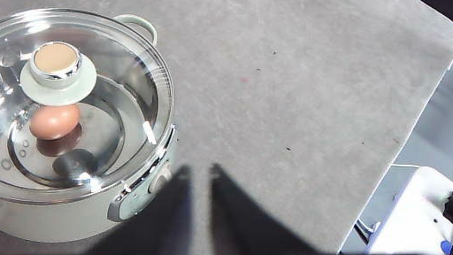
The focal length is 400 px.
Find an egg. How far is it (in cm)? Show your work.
Location: (53, 120)
Edges: (30, 123), (78, 121)
Apparent size = sqrt((78 - 30)**2 + (123 - 121)**2) = 48 px
Actual size ~ 5.1 cm
Depth = focal length * actual size / apparent size = 400 * 5.1 / 48 = 42.5 cm
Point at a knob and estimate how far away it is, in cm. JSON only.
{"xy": [57, 66], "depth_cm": 37.5}
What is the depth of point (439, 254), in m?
0.53
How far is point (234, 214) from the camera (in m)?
0.09
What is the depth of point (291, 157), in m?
0.58
